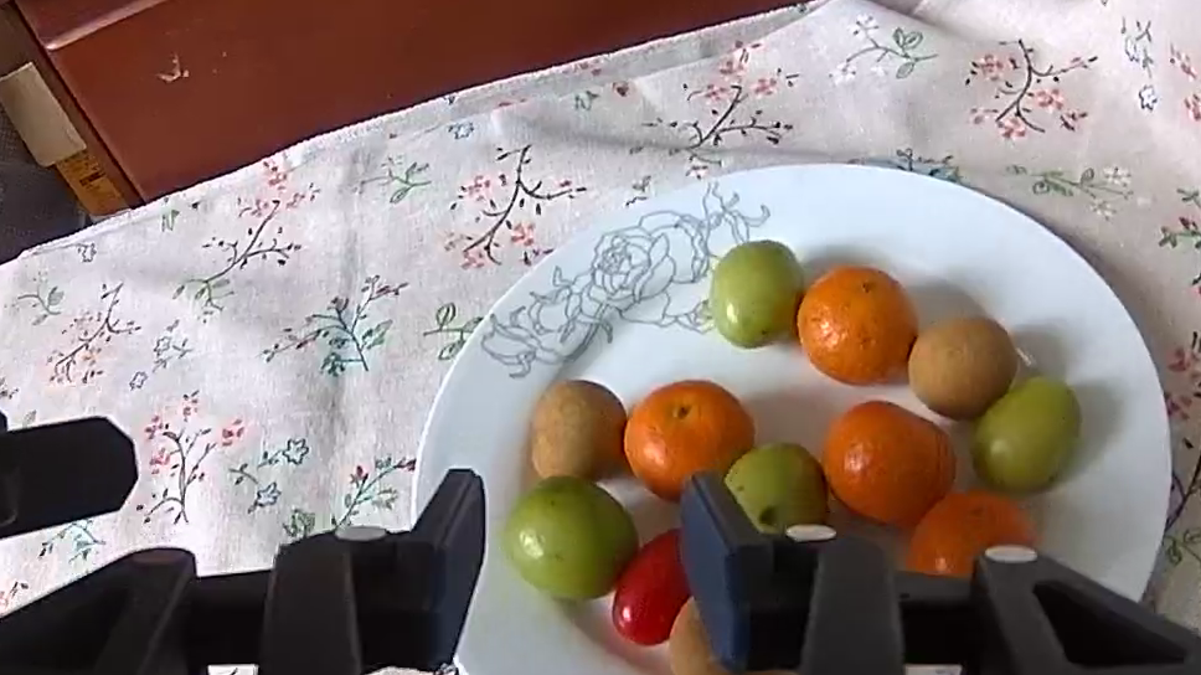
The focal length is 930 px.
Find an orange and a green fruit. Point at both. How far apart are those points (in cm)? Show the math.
Orange: at (887, 463), depth ≈ 19.9 cm
Green fruit: at (571, 536), depth ≈ 21.4 cm
Offset in the image plane ≈ 7.5 cm
Depth offset = 21.4 - 19.9 = 1.5 cm
Straight-line distance = √(offset in the image plane² + depth offset²) = √(7.5² + 1.5²) = 7.6 cm
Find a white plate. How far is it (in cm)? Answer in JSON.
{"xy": [612, 307], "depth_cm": 28.8}
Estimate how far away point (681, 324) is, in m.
0.281
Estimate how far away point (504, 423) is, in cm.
26.5
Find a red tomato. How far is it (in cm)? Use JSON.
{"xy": [653, 587], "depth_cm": 20.6}
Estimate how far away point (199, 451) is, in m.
0.305
